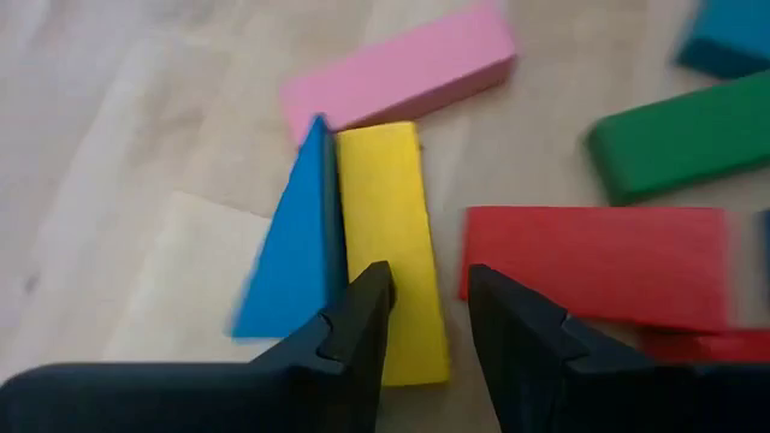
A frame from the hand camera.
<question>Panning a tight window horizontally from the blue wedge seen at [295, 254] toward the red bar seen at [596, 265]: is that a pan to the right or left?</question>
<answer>right</answer>
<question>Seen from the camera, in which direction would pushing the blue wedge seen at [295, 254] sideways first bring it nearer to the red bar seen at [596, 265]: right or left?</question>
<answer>right</answer>
